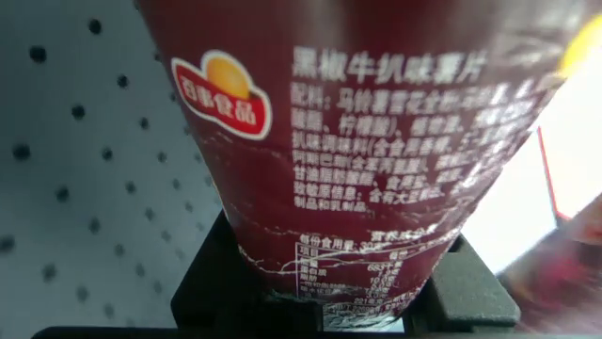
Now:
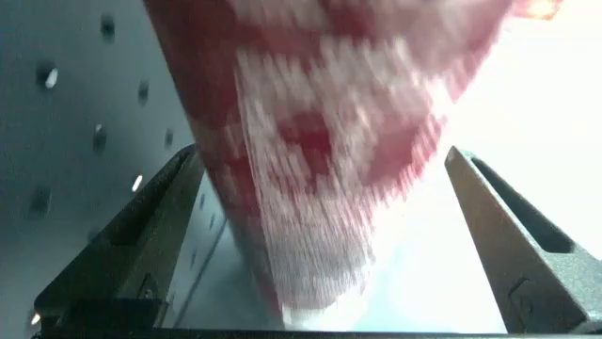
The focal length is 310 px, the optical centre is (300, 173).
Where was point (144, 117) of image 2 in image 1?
[198, 175]
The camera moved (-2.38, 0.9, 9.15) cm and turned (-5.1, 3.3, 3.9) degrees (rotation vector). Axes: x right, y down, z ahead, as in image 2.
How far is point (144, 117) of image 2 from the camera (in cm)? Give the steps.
Match in image 1: (198, 175)
Lens distortion: small
Without the rotation = (198, 175) rotated by (5.1, -3.3, -3.9) degrees = (177, 155)
Disparity in y = 155 - 117 = 38 px
Pixels from centre = 155 - 173 = -18 px
Depth = (focal length · move down - pixels from centre · move ahead) / disparity = (310 · 0.9 - (-18) · 9.15) / 38 = (279 - (-164.7)) / 38 = 443.7 / 38 = 11.7 cm
